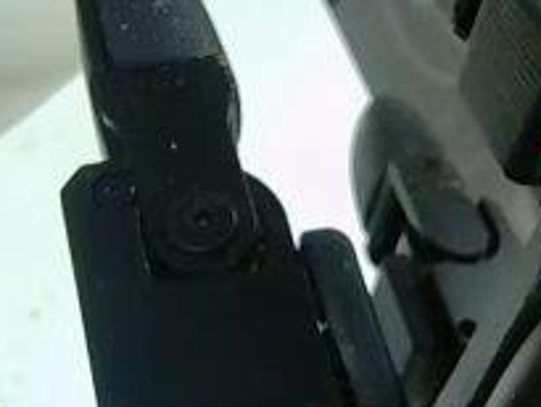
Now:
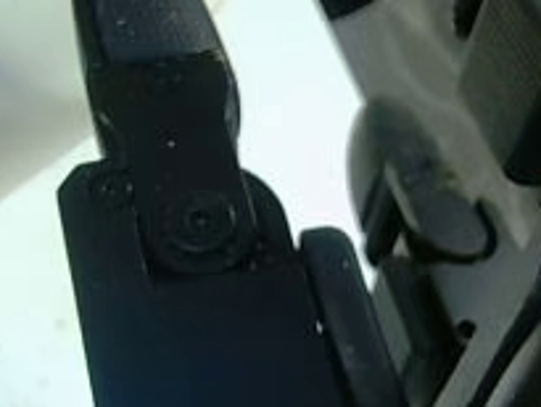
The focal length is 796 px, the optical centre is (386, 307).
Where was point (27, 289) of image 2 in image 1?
out of view
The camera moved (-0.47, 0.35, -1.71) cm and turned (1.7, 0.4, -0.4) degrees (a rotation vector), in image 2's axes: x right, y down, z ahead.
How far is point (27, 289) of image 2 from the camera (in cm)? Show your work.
Match in image 1: out of view, so can't triangulate
Estimated depth: about 29.6 cm
